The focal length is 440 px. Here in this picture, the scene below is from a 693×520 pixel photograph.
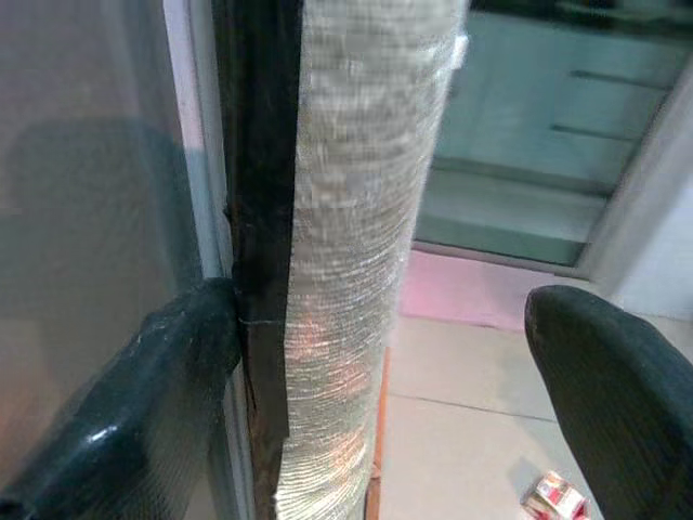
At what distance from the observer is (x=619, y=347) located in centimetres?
7.1

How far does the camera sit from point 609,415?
0.071 metres

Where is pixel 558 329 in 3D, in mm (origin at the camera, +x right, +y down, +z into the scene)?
(42, 14, 88)

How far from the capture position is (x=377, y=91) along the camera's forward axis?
66mm

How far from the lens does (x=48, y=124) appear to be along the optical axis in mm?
77

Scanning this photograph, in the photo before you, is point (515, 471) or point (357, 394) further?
point (515, 471)

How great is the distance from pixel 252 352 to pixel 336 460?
53 mm

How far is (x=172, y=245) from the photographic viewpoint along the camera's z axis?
9.4cm

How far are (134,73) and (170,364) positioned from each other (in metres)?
0.049

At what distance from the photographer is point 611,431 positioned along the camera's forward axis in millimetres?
71

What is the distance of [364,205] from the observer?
0.247 ft

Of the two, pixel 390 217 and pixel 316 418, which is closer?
pixel 390 217

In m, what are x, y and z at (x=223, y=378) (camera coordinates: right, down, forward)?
(-0.025, 0.023, 0.086)

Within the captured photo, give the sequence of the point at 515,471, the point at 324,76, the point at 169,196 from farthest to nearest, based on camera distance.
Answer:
the point at 515,471, the point at 169,196, the point at 324,76

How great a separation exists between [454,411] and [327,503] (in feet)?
3.049

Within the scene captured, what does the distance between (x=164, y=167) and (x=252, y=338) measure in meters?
0.038

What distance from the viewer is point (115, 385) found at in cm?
6.2

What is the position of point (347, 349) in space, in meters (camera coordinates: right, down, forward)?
(-0.001, 0.020, 0.098)

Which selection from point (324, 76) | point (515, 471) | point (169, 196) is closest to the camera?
point (324, 76)

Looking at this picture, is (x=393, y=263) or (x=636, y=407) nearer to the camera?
(x=636, y=407)

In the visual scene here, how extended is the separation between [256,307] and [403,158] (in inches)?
1.56

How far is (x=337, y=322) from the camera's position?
0.297 ft

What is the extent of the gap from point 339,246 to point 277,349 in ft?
0.091
